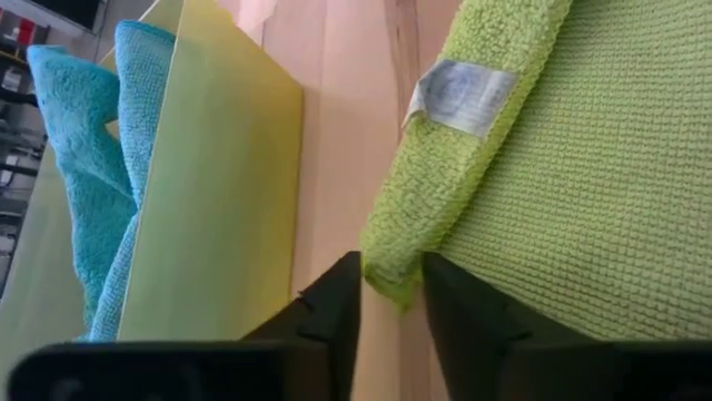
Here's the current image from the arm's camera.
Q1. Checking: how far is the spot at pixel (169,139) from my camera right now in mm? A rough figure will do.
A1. 130

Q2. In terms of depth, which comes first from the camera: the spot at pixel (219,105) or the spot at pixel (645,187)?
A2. spot at pixel (645,187)

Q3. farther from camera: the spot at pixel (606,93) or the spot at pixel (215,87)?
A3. spot at pixel (215,87)

